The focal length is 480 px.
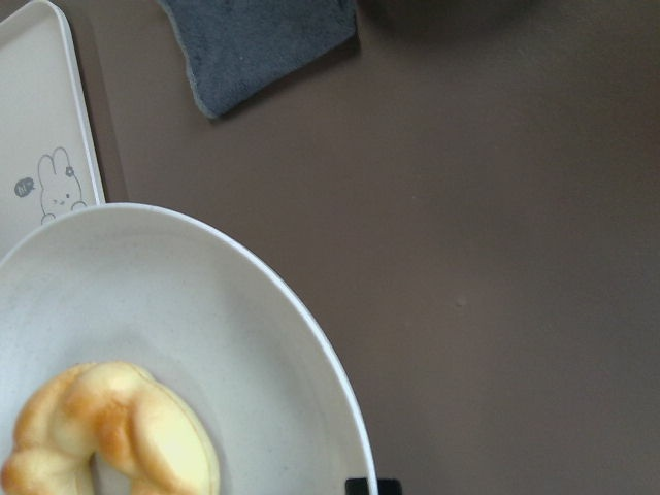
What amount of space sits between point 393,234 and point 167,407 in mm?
164

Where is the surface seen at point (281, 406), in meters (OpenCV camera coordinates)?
(-0.019, 0.060, 0.178)

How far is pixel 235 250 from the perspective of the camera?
17.7 centimetres

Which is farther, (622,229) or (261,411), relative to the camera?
(622,229)

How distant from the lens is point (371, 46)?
0.291 meters

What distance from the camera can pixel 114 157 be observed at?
0.388m

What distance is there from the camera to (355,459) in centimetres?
15.7

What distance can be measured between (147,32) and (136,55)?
2.0 cm

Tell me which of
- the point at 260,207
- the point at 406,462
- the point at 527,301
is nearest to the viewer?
the point at 527,301

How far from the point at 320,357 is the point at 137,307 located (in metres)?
0.084

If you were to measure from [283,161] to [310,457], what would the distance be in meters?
0.202

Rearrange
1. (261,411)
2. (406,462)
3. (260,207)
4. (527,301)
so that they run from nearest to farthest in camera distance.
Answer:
(261,411) < (527,301) < (406,462) < (260,207)

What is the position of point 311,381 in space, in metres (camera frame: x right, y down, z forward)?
(-0.007, 0.049, 0.171)

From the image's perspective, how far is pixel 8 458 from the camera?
202 mm

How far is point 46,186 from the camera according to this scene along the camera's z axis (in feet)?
1.341

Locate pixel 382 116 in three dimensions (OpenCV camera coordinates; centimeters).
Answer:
(3.1, -7.9, 29.1)

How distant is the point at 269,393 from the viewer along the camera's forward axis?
179mm

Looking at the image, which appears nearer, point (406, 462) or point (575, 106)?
point (575, 106)

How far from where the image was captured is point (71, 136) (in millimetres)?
399

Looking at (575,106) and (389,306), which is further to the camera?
(389,306)

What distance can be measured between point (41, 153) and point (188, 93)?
158 mm

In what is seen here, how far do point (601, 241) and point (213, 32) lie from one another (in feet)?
0.916

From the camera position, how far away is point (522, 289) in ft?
0.858
